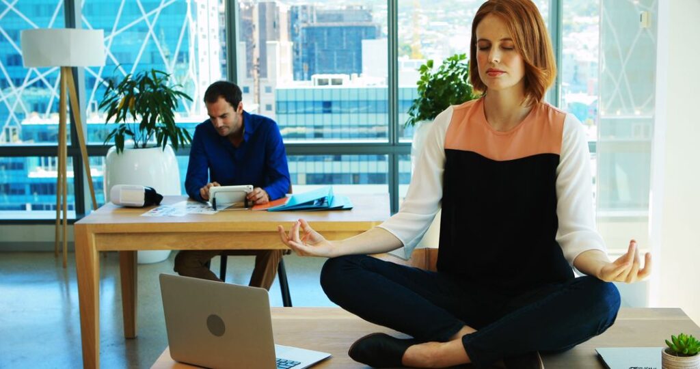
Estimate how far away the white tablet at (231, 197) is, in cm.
328.9
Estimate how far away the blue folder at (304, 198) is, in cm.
324.8
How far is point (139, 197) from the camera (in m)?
3.32
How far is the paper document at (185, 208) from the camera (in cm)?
325.0
